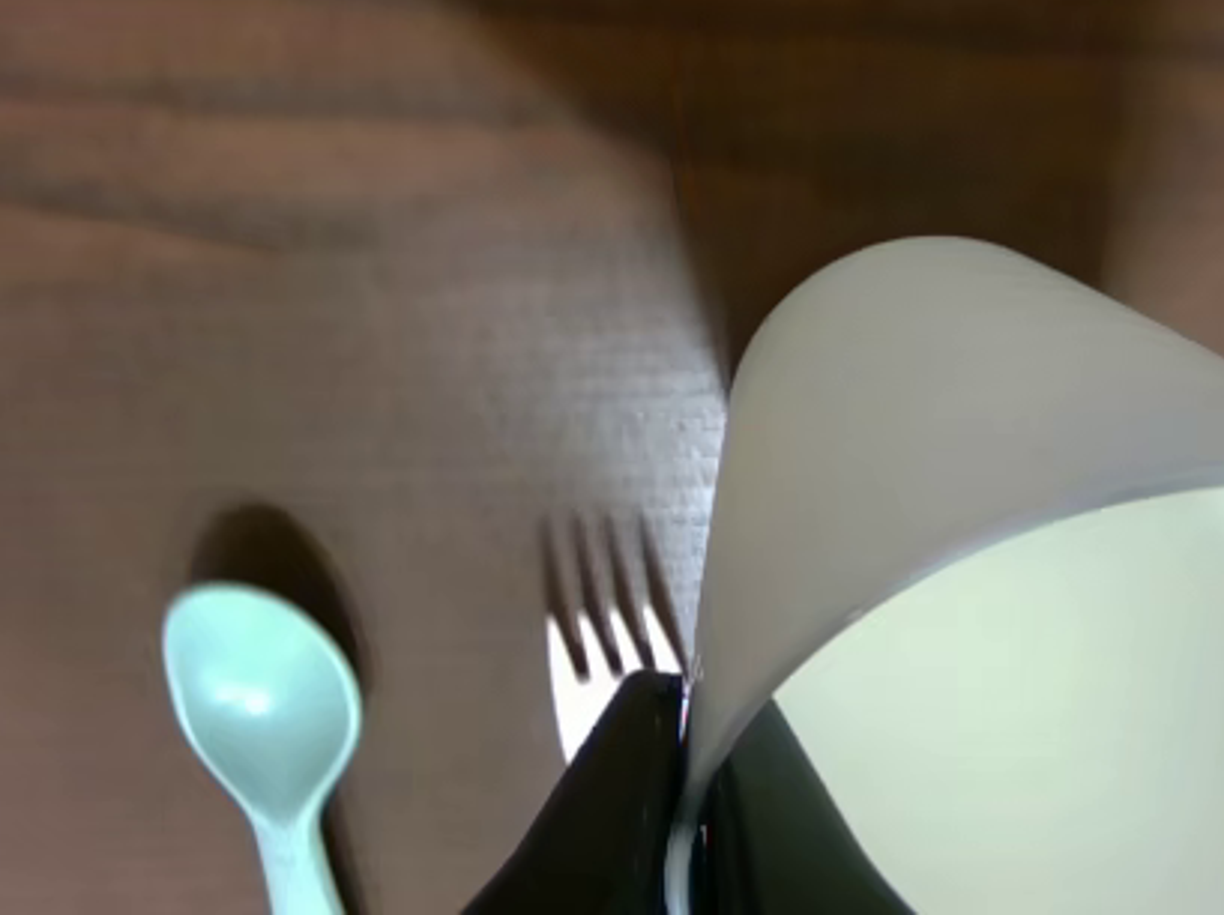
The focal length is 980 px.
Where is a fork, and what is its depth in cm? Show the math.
Position in the image: (632, 629)
Edge pixels: (549, 641), (673, 625)
Size in pixels = sqrt((673 - 549)**2 + (641 - 625)**2) = 125 px
Actual size ~ 2.3 cm
Distance from the camera = focal length * actual size / size in pixels = 980 * 2.3 / 125 = 18.0 cm
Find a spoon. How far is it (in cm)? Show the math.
Position in the image: (267, 704)
Edge pixels: (216, 776), (361, 705)
Size in pixels = sqrt((361 - 216)**2 + (776 - 705)**2) = 161 px
Actual size ~ 2.9 cm
Distance from the camera = focal length * actual size / size in pixels = 980 * 2.9 / 161 = 17.7 cm
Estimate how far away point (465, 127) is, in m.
0.135
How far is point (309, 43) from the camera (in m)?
0.130
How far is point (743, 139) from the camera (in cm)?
13.5
